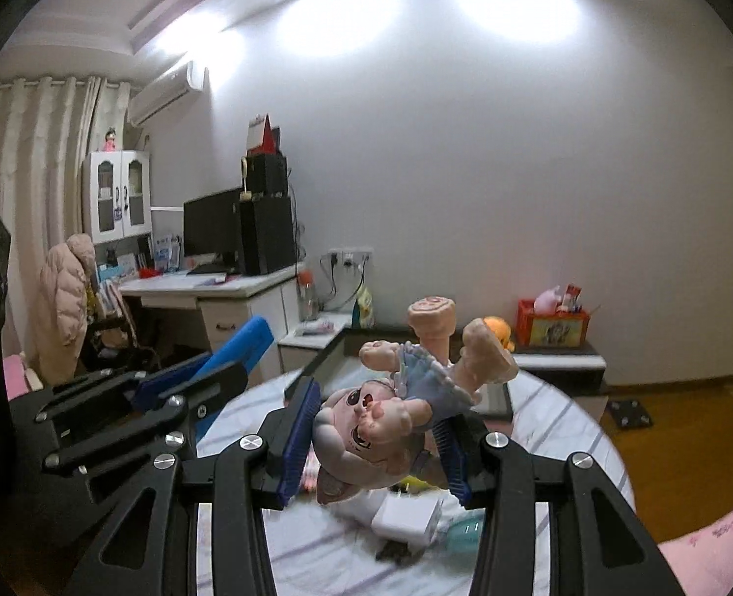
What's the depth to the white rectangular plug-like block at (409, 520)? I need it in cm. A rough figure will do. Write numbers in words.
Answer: Nineteen centimetres
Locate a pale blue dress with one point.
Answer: (439, 388)
